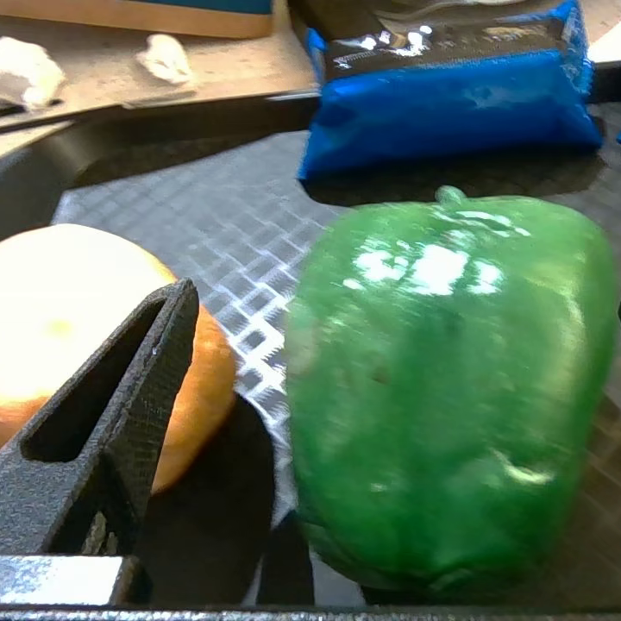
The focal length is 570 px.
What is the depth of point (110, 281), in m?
0.149
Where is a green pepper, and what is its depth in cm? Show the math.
Location: (454, 304)
Edge pixels: (287, 372), (593, 411)
Apparent size = √((593 − 287)² + (411 − 372)²) = 308 px
Physical size ≈ 6.1 cm
Distance from the camera = focal length × physical size / apparent size = 570 × 6.1 / 308 = 11.3 cm
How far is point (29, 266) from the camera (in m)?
0.148
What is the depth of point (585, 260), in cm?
11.0
